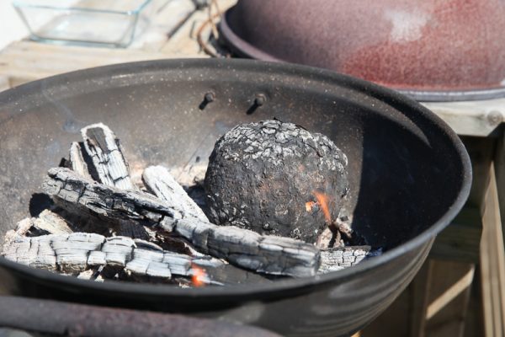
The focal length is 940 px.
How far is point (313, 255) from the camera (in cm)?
84.6
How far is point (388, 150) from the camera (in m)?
1.059
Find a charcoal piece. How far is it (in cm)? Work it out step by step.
Pixel: (187, 228)
Edge pixels: (45, 180), (316, 269)
Apparent size = √((316 − 45)² + (269 − 180)²) = 285 px
Actual size ≈ 27.1 cm
Depth = focal length × actual size ÷ apparent size = 940 × 27.1 ÷ 285 = 89.4 cm
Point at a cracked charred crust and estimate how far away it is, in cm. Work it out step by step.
Pixel: (275, 179)
Edge pixels: (206, 176), (346, 181)
Apparent size = √((346 − 206)² + (181 − 176)²) = 140 px
Actual size ≈ 14.4 cm
Depth = focal length × actual size ÷ apparent size = 940 × 14.4 ÷ 140 = 96.7 cm
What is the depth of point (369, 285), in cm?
83.1
